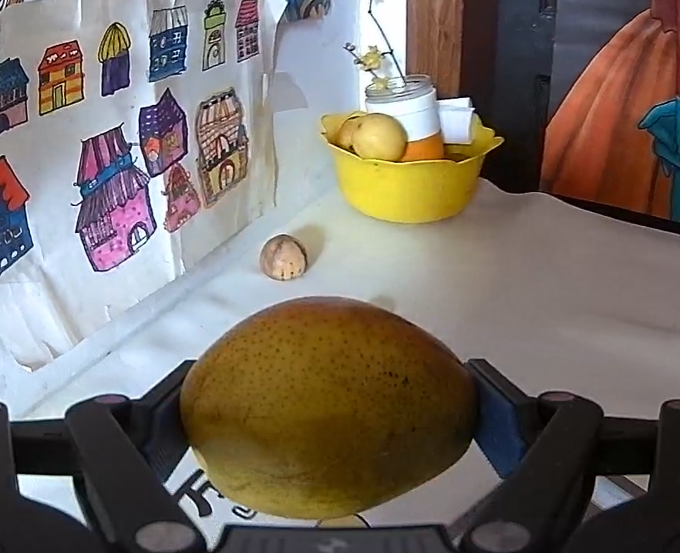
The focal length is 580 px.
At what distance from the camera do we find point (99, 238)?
0.432 meters

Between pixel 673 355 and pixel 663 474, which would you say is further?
pixel 673 355

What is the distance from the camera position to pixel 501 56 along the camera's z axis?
2.881 feet

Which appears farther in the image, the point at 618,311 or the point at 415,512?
the point at 618,311

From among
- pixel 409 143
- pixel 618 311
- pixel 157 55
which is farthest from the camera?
pixel 409 143

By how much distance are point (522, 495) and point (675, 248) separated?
0.677 m

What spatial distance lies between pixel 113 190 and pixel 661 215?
2.830 ft

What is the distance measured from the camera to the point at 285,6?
52.8cm

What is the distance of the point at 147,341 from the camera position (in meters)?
0.487

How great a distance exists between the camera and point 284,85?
24.45 inches

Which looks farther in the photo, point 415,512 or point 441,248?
point 441,248

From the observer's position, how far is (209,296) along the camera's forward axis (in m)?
0.549

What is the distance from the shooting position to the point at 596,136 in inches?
34.26

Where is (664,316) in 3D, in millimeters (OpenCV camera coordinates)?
(324, 45, 508)

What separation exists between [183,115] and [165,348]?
0.206 metres

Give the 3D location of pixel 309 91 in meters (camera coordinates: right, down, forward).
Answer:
(-0.037, -0.223, 0.667)

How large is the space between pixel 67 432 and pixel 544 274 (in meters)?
0.554

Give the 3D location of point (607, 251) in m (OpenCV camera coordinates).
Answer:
(0.312, -0.026, 0.619)

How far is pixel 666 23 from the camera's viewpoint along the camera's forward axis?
2.370ft

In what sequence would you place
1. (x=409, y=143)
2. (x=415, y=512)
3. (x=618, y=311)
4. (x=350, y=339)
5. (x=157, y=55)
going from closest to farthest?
(x=350, y=339) < (x=415, y=512) < (x=157, y=55) < (x=618, y=311) < (x=409, y=143)

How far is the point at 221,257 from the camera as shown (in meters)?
0.586

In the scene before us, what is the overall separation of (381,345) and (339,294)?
44.6 cm

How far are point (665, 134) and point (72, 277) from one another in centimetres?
87.2
